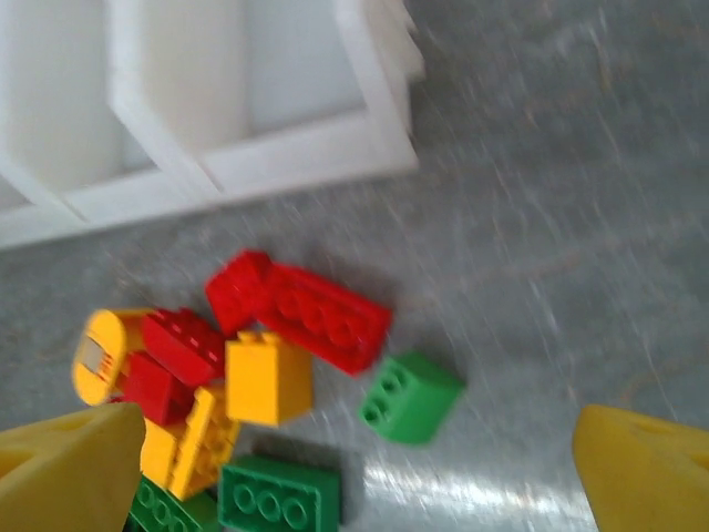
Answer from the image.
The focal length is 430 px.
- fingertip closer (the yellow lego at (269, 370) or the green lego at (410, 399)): the green lego
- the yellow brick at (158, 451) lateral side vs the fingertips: left
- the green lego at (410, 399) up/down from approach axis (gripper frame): 56 mm down
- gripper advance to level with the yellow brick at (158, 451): 103 mm
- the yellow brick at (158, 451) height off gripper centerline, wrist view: 130 mm down
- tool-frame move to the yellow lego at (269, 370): 44 mm left, 66 mm down, 97 mm forward
